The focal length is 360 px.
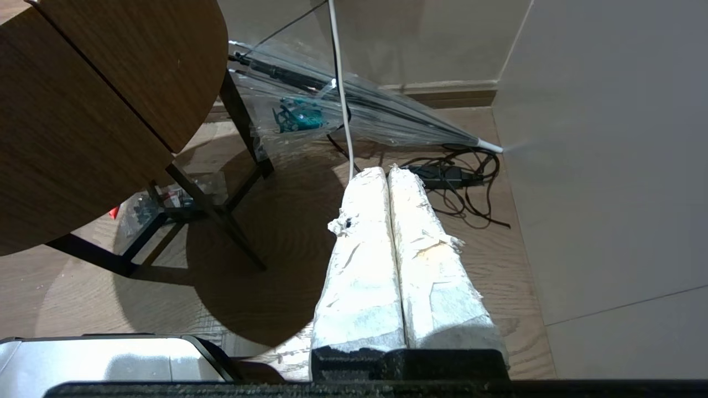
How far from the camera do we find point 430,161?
0.787 m

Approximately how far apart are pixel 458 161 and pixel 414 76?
212 millimetres

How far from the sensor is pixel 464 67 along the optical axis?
0.747 m

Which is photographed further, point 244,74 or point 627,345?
point 244,74

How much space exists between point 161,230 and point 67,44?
0.626 metres

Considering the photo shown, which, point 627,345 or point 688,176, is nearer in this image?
point 688,176

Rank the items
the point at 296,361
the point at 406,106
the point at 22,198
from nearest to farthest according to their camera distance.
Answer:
the point at 22,198
the point at 296,361
the point at 406,106

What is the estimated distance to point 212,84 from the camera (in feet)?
1.113

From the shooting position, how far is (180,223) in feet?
2.514

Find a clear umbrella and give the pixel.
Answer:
(354, 116)

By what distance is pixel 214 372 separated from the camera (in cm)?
41.5

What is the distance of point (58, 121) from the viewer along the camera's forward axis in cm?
22.8

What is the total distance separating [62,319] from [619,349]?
0.947 m

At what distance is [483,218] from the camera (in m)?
0.726

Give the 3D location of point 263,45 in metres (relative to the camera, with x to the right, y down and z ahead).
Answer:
(-0.172, -0.304, 0.680)

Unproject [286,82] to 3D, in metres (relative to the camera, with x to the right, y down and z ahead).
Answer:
(-0.131, -0.241, 0.706)

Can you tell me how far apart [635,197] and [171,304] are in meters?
0.776

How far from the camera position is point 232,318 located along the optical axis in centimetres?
68.2
